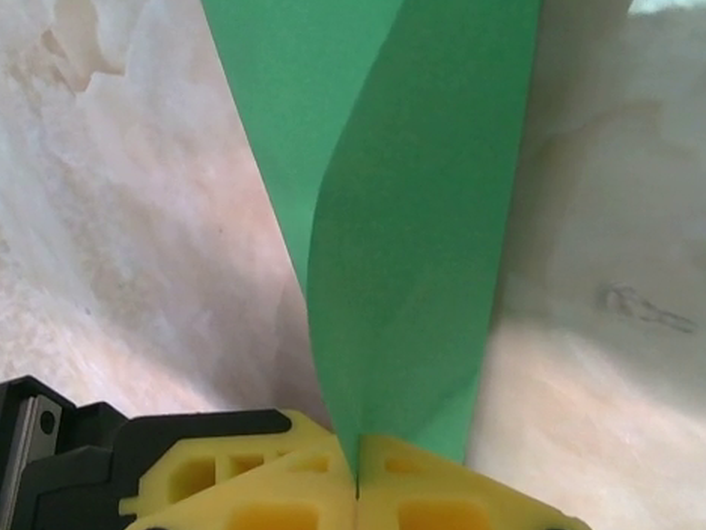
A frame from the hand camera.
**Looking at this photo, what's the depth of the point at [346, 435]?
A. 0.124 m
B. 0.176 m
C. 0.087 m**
C

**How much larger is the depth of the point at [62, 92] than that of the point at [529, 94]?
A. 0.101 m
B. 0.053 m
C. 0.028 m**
A

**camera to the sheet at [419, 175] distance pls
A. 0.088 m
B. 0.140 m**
A

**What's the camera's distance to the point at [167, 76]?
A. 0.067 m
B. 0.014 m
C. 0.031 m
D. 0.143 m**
D

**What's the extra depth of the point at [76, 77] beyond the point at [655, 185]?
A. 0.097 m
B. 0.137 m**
A

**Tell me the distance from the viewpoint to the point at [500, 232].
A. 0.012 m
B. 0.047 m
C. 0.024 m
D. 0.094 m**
D

